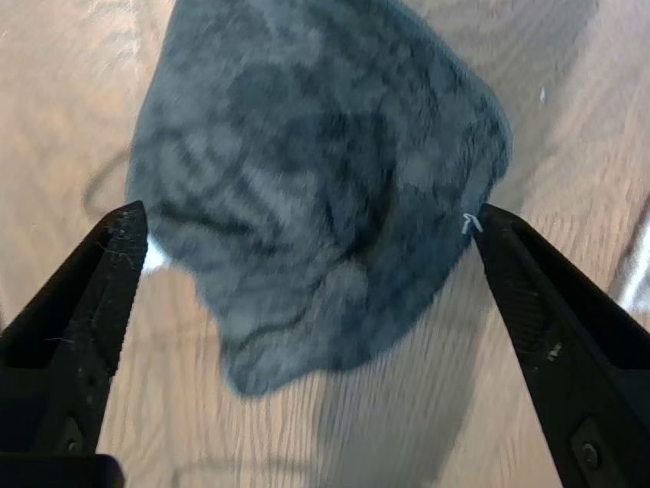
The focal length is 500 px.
Between the spot at pixel <606, 271> and the spot at pixel <53, 78>, the one more in the foreground is the spot at pixel <53, 78>.
From the lens, the cloth at <308, 138> is about 271 mm away.
From the lens, the spot at pixel <380, 349> is about 336 mm away.
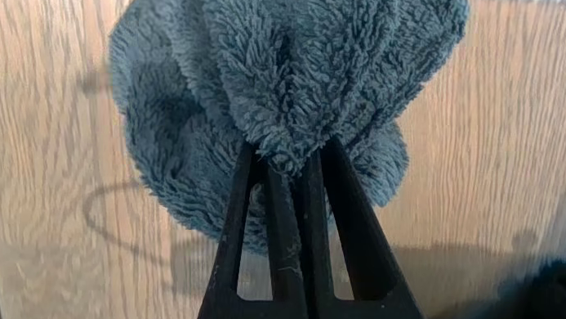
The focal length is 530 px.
From the lens, the spot at pixel <511, 84> is about 492 mm away.
From the lens, the spot at pixel <445, 249> is about 563 mm away.
